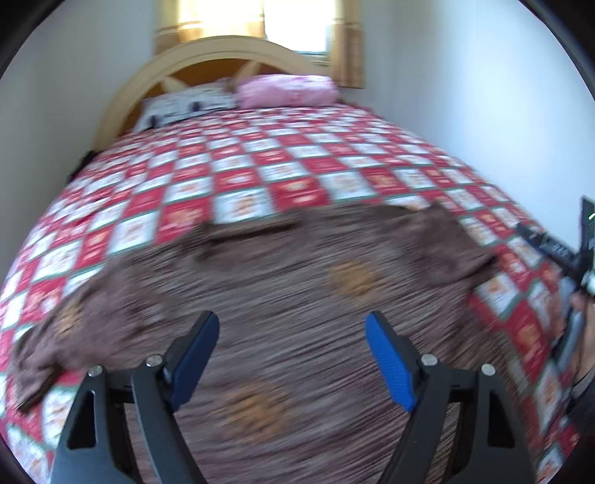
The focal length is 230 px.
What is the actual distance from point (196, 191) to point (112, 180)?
0.41m

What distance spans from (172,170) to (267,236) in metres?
0.38

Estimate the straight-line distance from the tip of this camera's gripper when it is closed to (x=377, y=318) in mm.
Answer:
52

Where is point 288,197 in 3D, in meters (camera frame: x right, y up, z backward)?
(-0.004, 0.092, -0.364)

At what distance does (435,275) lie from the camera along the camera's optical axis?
22.2 cm

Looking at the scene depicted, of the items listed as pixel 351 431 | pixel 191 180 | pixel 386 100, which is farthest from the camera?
pixel 386 100

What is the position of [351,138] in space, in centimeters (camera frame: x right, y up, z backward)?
(19.2, 35.9, -62.7)

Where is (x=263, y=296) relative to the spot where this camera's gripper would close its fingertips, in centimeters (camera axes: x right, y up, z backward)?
(-2.7, -0.8, -9.5)

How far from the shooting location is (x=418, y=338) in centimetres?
17.4

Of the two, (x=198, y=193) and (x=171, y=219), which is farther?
(x=198, y=193)

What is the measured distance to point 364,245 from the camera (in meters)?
0.26

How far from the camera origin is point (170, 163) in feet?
1.73

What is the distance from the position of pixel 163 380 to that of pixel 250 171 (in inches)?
17.23

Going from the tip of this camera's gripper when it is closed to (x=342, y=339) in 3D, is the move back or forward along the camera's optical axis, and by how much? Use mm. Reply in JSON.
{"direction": "forward", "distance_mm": 56}

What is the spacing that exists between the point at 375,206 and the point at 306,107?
102.0 centimetres

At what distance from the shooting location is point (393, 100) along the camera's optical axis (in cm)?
162.2

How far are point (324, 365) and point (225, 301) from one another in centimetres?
11.4

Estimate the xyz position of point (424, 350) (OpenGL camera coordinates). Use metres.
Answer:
(0.119, -0.085, -0.163)

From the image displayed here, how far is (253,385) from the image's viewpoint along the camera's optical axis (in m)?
0.16

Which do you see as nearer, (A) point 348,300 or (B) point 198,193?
(A) point 348,300

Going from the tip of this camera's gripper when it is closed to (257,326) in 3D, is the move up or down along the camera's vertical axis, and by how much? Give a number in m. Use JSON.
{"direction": "down", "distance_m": 0.031}

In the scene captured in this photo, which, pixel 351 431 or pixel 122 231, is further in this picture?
pixel 122 231

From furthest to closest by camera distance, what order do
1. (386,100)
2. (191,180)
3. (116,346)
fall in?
1. (386,100)
2. (191,180)
3. (116,346)

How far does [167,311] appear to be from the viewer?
20.7 cm

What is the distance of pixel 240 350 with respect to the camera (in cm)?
18.0

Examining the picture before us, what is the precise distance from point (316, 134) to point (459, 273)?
1.919ft

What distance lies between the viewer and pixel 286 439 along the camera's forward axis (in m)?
0.13
